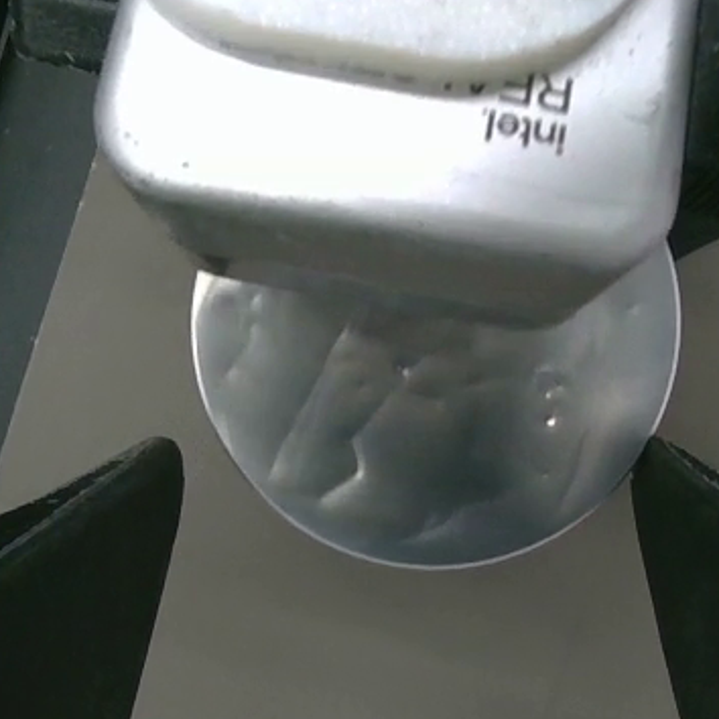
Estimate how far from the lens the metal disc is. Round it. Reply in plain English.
Roughly 14 cm from the viewpoint.
